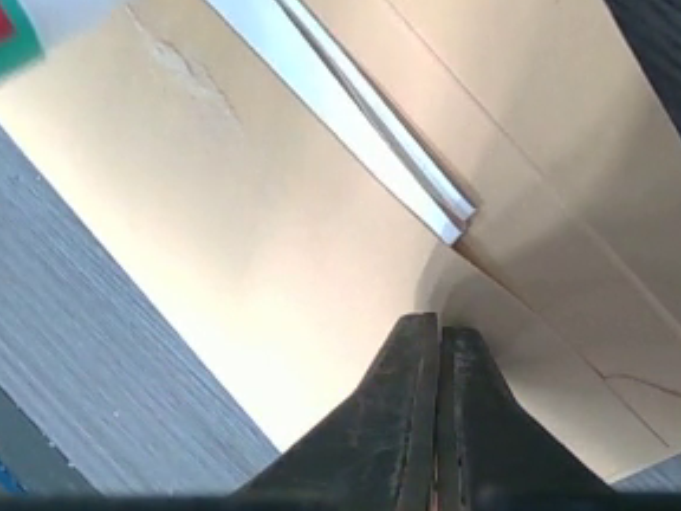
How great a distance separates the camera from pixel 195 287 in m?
0.199

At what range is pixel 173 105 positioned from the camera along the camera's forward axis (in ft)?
0.563

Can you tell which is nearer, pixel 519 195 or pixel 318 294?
pixel 519 195

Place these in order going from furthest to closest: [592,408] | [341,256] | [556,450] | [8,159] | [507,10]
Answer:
[8,159] > [341,256] > [592,408] > [507,10] > [556,450]

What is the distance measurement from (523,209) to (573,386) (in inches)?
1.16

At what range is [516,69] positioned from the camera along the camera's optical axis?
4.56 inches

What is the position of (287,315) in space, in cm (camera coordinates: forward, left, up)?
(18.1, 1.0, -1.2)

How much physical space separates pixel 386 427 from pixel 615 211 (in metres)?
0.042

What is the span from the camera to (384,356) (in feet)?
0.419

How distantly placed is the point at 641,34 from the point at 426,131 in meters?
0.038

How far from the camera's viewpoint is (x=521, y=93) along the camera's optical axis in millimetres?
117

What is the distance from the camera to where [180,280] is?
202mm

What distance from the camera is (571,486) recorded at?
0.266 feet

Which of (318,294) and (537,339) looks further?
(318,294)

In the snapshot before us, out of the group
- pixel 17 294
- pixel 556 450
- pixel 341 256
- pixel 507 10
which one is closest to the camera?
pixel 556 450

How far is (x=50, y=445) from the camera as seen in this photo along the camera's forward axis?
323mm

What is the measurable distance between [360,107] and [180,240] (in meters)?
0.068

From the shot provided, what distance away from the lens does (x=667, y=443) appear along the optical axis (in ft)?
0.422

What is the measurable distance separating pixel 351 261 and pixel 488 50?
5.2cm

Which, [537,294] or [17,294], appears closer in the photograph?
[537,294]

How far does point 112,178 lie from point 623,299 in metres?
0.119

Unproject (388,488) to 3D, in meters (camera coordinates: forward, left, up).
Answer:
(0.082, -0.004, -0.020)

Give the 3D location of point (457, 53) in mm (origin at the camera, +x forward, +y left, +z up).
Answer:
(121, -16, 27)
